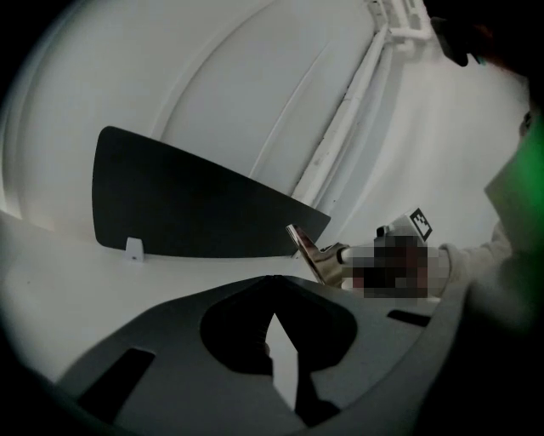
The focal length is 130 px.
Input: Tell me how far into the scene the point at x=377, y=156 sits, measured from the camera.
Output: 30 inches.
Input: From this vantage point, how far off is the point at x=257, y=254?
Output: 18 inches.
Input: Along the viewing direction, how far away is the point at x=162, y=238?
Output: 9 inches.
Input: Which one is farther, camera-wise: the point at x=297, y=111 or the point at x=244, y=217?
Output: The point at x=297, y=111.
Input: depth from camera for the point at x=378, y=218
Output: 29 inches.
